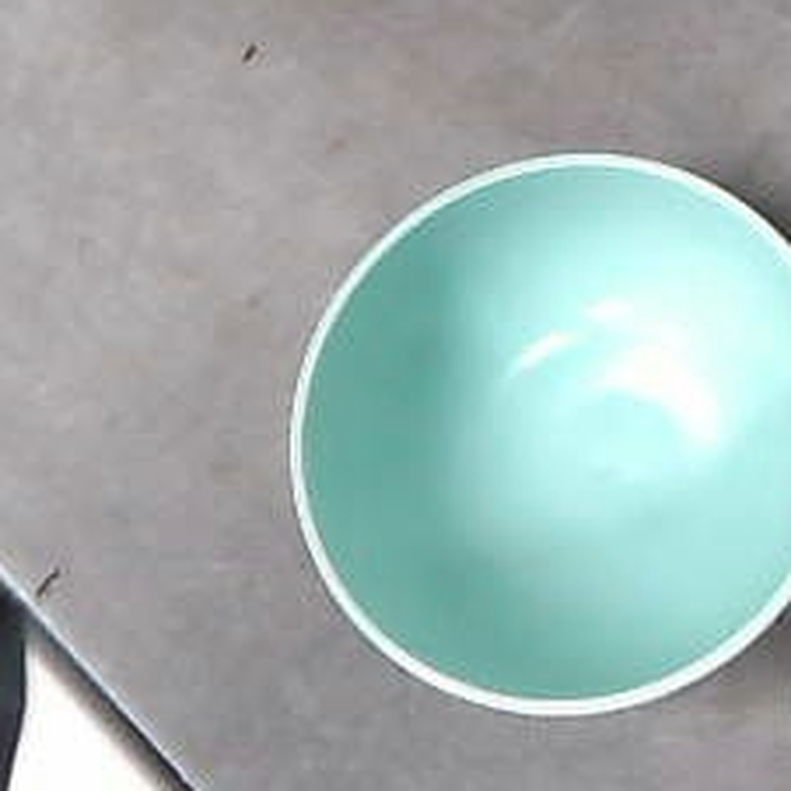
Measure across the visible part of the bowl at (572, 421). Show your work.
Actual span: about 12.1 cm
Edges: (570, 155), (570, 712)
Span in the image = 712 - 155 = 557 px
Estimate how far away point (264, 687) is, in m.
0.391
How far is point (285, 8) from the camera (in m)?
0.458
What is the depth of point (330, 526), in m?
0.341
